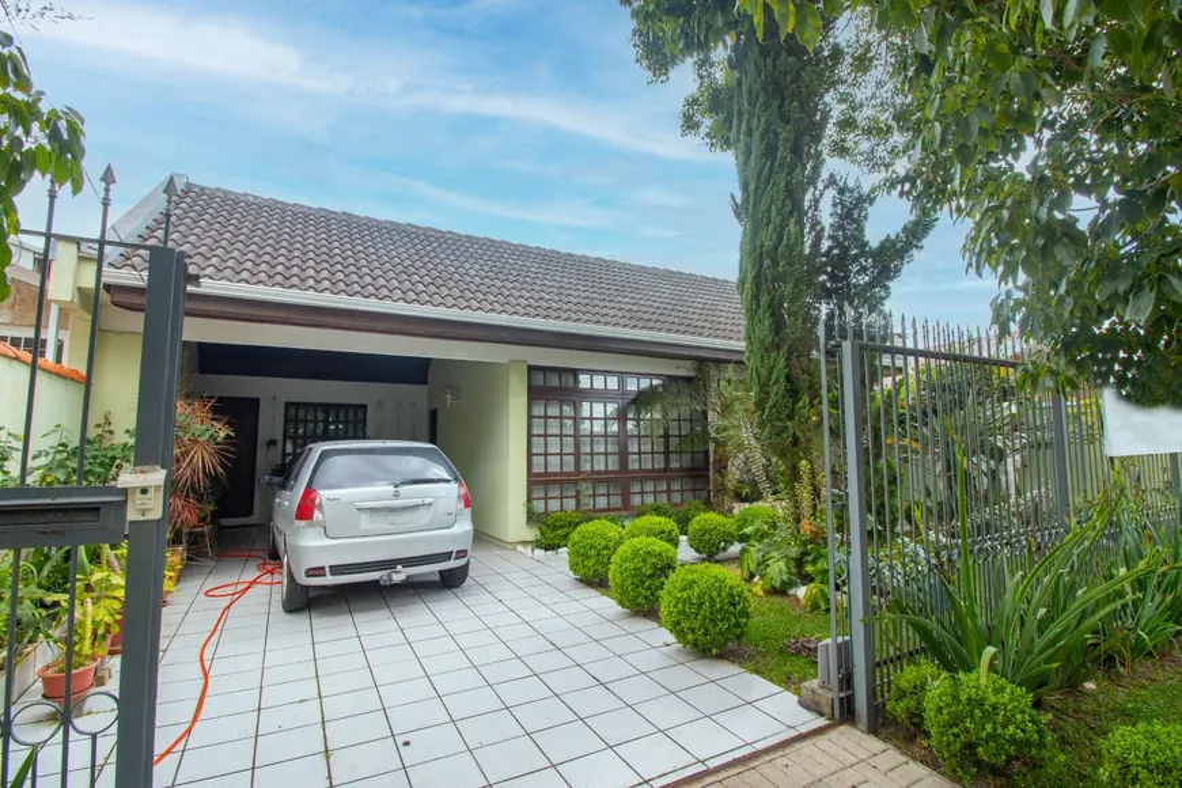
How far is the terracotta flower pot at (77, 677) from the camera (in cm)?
342.5
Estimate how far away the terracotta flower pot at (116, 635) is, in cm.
428.1
